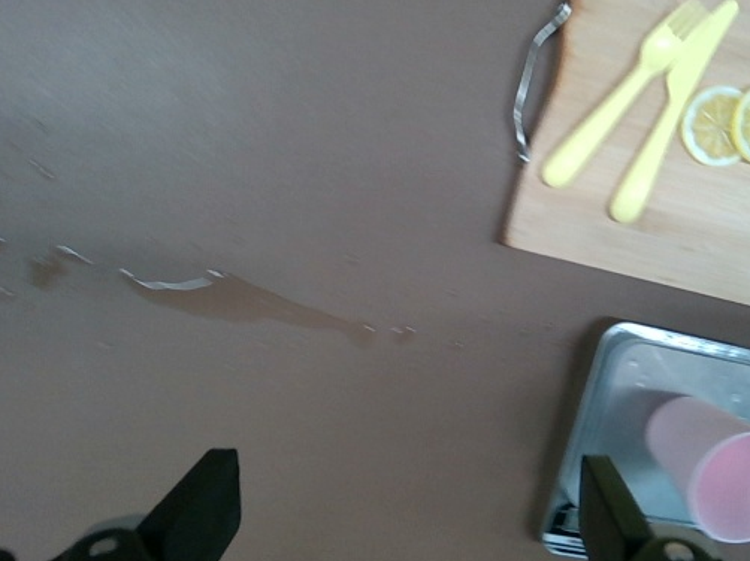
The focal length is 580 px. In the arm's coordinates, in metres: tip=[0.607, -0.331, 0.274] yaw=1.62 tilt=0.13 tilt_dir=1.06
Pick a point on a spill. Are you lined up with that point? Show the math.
Spill: pixel (218, 294)
Where the gripper would land: (391, 292)
Error right in the picture ≈ -0.127 m
Error up in the picture ≈ 0.004 m
Picture right, in the arm's axes = (cos(yaw), sin(yaw)) = (cos(1.62), sin(1.62)) = (-0.049, 0.999)
Picture up, in the arm's axes = (-sin(yaw), cos(yaw)) = (-0.999, -0.049)
Move = error right * picture right + error up * picture up = -0.127 * (-0.049, 0.999) + 0.004 * (-0.999, -0.049) = (0.002, -0.127) m
New position = tip + move = (0.607, -0.331) + (0.002, -0.127) = (0.609, -0.458) m
Length of the move = sqrt(0.002^2 + (-0.127)^2) = 0.127 m
Lined up (within 0.02 m)? 0.127 >= 0.02, so no
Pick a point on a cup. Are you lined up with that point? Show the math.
Cup: pixel (735, 473)
Where the gripper would land: (391, 292)
Error right in the picture ≈ 0.217 m
Error up in the picture ≈ -0.109 m
Picture right, in the arm's axes = (cos(yaw), sin(yaw)) = (cos(1.62), sin(1.62)) = (-0.049, 0.999)
Picture up, in the arm's axes = (-sin(yaw), cos(yaw)) = (-0.999, -0.049)
Move = error right * picture right + error up * picture up = 0.217 * (-0.049, 0.999) + (-0.109) * (-0.999, -0.049) = (0.098, 0.222) m
New position = tip + move = (0.607, -0.331) + (0.098, 0.222) = (0.705, -0.109) m
Length of the move = sqrt(0.098^2 + 0.222^2) = 0.243 m
Lined up (within 0.02 m)? 0.243 >= 0.02, so no
